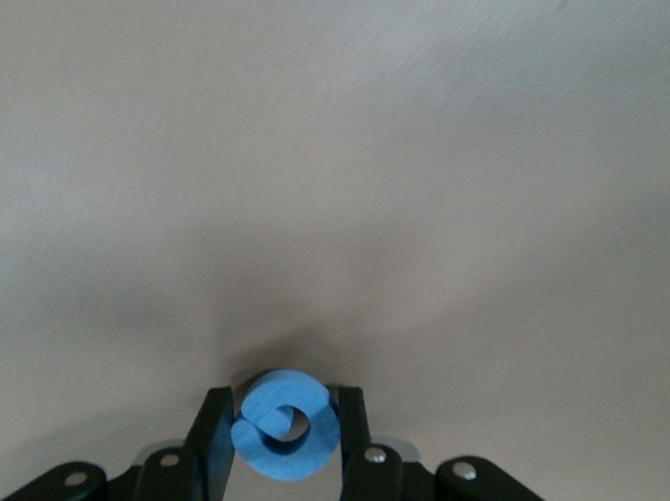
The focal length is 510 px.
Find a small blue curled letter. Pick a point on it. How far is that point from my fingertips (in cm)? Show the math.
Where the fingertips would meet: at (284, 414), depth ≈ 16.4 cm
Small blue curled letter: at (281, 426), depth ≈ 15.1 cm
Ahead = object depth − fingertip depth = 15.1 − 16.4 = -1.3 cm
Right of the fingertips ≈ 0.0 cm
Down from the fingertips ≈ -0.1 cm
Straight-line distance = √(ahead² + right² + down²) = √((-1.3)² + 0.0² + (-0.1)²) = 1.3 cm
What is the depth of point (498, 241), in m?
0.159
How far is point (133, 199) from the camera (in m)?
0.156
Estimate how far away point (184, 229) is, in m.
0.158
